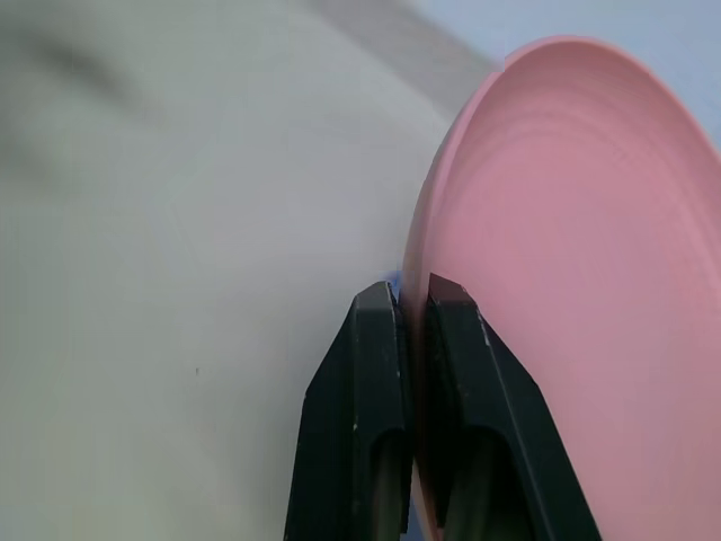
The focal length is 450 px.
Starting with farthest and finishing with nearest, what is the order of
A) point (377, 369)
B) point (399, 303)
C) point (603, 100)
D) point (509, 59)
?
point (603, 100)
point (509, 59)
point (399, 303)
point (377, 369)

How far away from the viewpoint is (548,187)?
15.1 cm

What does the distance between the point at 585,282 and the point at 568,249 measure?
1.4 centimetres

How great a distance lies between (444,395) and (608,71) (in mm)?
137

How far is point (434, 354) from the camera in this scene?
72mm

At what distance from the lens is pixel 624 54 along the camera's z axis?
0.476ft

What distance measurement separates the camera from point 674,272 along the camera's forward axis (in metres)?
0.186

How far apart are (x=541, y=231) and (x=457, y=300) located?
8.3 cm

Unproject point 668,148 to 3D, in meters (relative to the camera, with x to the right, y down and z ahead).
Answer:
(0.123, -0.048, 0.173)

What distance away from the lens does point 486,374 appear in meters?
0.065

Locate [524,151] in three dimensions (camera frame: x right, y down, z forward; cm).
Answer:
(5.5, -3.9, 14.4)

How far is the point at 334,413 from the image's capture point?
64mm

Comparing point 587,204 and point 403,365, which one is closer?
point 403,365

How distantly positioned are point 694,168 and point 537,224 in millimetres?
87

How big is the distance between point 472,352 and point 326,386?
2.3 cm

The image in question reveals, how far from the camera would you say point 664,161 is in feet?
0.581

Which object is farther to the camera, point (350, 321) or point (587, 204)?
point (587, 204)

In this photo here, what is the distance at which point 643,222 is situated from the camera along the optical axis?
0.182 metres

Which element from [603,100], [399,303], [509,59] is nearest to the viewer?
[399,303]

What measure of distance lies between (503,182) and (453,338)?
83mm

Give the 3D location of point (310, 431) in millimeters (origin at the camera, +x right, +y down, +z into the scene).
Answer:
(-6, 23, 63)

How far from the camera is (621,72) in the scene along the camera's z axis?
0.149 metres

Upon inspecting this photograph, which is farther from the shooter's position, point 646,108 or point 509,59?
point 646,108
